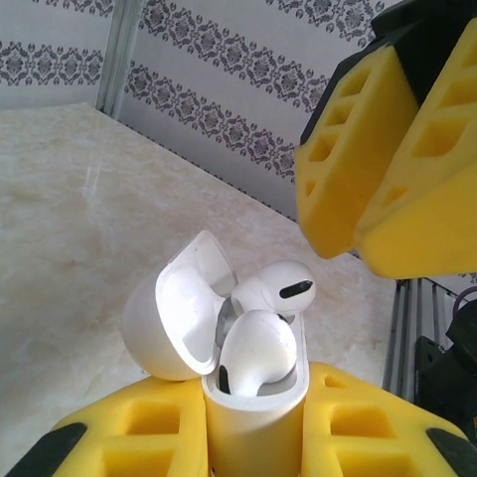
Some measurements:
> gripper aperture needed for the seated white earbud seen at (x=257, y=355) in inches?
0.6 in
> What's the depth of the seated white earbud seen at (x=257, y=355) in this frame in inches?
3.0 in
